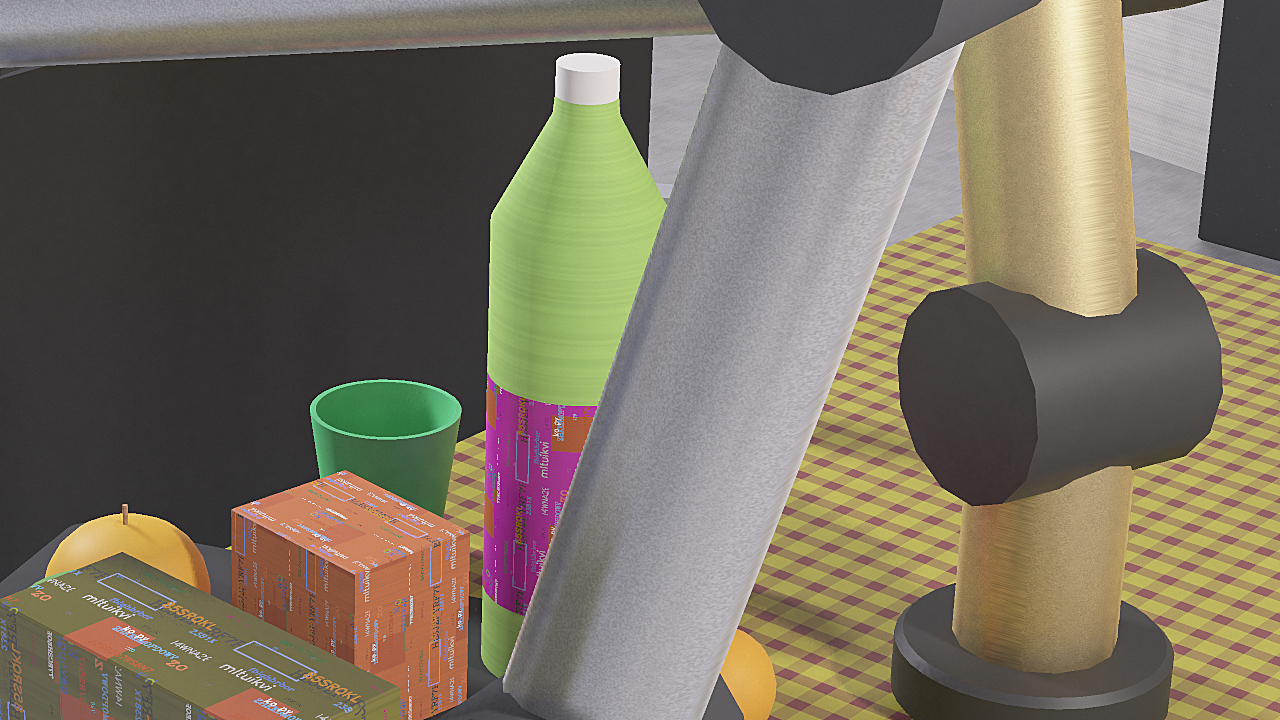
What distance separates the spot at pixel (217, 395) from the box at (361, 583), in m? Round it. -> Approx. 0.7 m
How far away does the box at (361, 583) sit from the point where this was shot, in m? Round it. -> Approx. 1.5 m
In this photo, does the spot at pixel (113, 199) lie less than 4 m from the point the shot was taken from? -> Yes
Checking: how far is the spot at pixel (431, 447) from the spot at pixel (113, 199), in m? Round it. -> Approx. 0.5 m
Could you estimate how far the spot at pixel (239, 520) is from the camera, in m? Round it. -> Approx. 1.6 m
